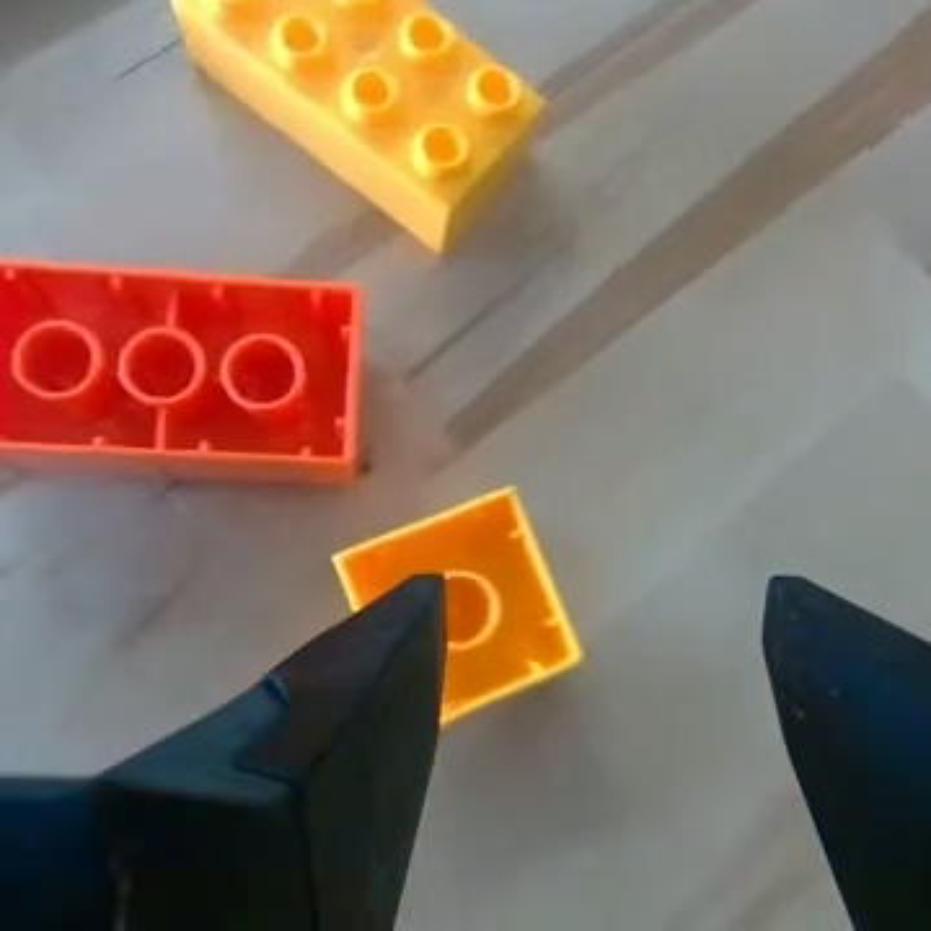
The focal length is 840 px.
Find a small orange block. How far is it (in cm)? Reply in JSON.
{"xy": [513, 642], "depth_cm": 14.1}
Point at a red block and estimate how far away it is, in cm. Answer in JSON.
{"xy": [166, 373], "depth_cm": 14.3}
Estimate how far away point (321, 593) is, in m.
0.157
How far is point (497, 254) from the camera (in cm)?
17.5
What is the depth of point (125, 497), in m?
0.154
